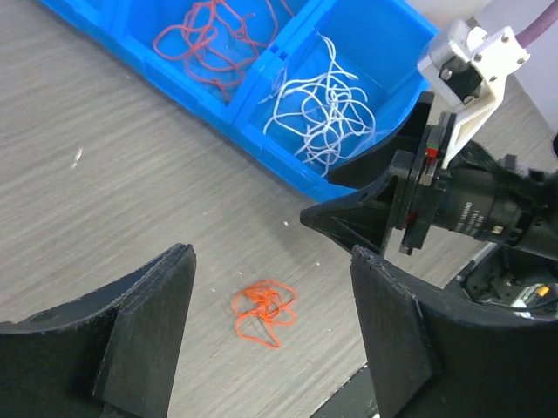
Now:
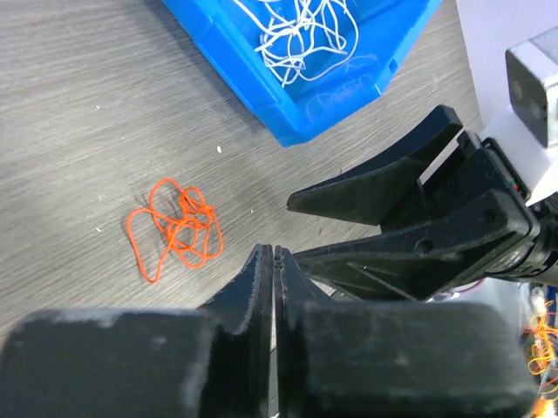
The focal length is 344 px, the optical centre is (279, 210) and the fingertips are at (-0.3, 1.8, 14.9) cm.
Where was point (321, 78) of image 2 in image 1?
[354, 154]
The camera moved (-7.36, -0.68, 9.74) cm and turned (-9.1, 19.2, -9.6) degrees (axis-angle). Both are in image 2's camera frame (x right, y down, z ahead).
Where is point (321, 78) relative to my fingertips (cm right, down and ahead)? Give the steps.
Same point in image 1: (354, 154)
Lens distortion: small
With the camera's turn undone = (354, 154) rotated by (9.1, -19.2, 9.6) degrees = (251, 101)
Disparity in x = 251 − 321 = -70 px
Pixels from centre = 251 − 279 = -28 px
Depth = (focal length × move right − pixels from centre × move ahead) ÷ disparity = (344 × (-7.36) − (-28) × 9.74) ÷ (-70) = (-2531.84 − (-272.72)) ÷ (-70) = -2259.12 ÷ (-70) = 32.3 cm
Right of the camera = (x − centre x) × depth ÷ focal length = (321 − 279) × 32.3 ÷ 344 = 3.9 cm
Down from the camera = (y − centre y) × depth ÷ focal length = (78 − 210) × 32.3 ÷ 344 = -12.4 cm
Offset = (right, down, depth) − fingertips = (3.9, -12.4, 32.3) − (-0.3, 1.8, 14.9) = (4.2, -14.2, 17.4) cm
Between the fingers? no
